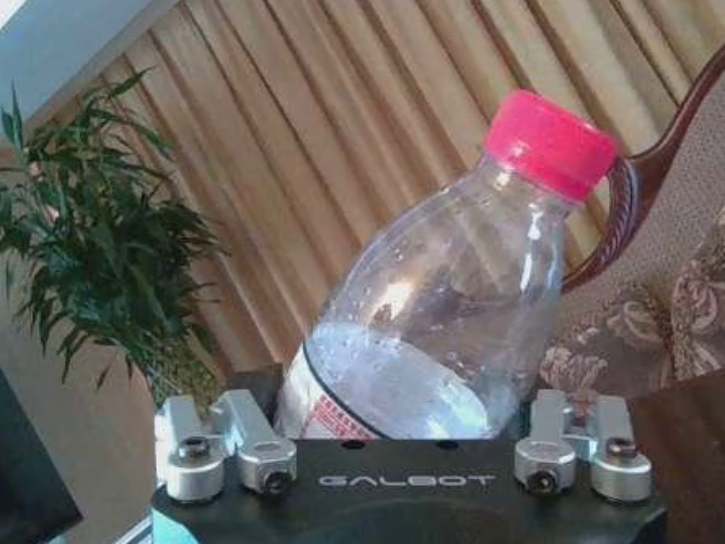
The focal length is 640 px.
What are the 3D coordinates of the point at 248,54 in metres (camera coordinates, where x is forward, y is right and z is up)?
(2.527, -0.461, 0.881)

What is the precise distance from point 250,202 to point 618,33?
1.54 metres

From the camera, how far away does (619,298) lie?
5.139ft

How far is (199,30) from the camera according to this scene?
101.67 inches

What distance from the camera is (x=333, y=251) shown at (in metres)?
2.61

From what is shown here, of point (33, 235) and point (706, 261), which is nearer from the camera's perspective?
point (706, 261)

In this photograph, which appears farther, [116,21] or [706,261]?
[116,21]

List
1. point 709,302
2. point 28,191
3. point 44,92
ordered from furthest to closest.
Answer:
1. point 44,92
2. point 28,191
3. point 709,302

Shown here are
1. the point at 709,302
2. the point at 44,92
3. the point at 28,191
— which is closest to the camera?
the point at 709,302

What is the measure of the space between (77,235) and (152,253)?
249 mm

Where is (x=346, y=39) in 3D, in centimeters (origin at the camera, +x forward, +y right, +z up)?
(236.1, -6.2, 87.8)

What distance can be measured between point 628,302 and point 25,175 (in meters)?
1.87

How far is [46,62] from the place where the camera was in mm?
2393

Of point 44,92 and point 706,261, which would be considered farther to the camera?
point 44,92

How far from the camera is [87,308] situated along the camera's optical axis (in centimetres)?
211.7

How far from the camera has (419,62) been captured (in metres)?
2.27

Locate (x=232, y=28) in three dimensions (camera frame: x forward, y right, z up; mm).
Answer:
(2524, -528, 989)

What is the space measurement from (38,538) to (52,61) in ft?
5.78

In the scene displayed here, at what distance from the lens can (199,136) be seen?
270.5cm

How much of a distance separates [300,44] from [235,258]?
0.95 metres

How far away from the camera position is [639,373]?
1479 millimetres

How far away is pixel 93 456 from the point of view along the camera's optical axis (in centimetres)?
273.9

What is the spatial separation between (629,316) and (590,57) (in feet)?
3.09
